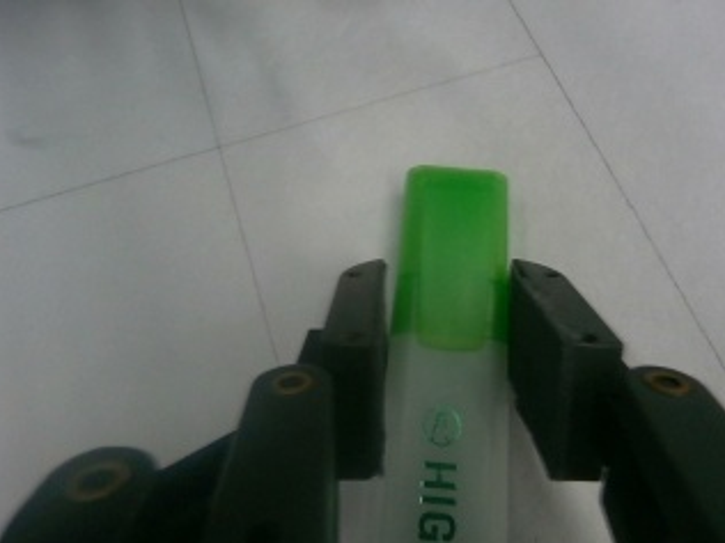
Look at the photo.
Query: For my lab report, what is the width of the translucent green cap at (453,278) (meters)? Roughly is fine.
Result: around 0.02 m
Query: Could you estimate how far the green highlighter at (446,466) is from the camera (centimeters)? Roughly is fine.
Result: around 9 cm
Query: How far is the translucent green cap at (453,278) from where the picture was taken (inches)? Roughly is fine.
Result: around 3 in
